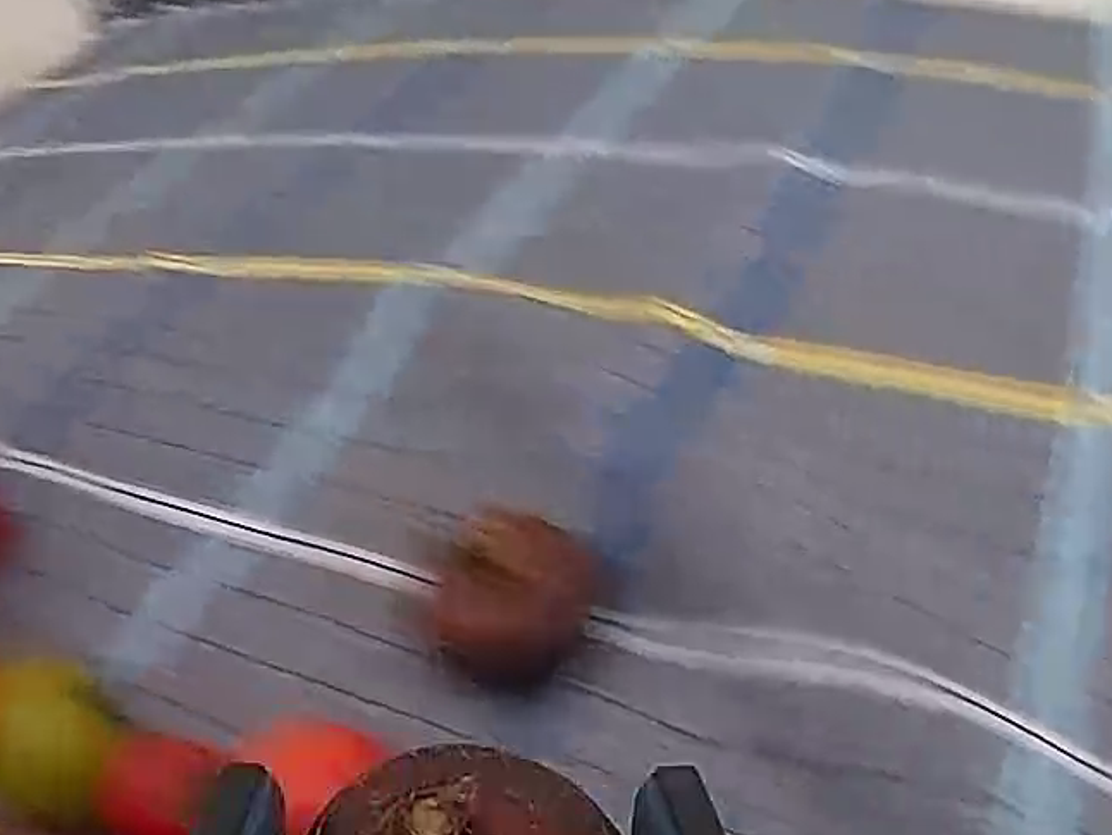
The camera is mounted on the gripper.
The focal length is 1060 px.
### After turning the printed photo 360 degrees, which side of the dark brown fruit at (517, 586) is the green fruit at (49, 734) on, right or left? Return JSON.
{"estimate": "left"}

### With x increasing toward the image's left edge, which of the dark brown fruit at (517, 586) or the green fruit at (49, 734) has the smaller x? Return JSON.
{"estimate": "the dark brown fruit"}

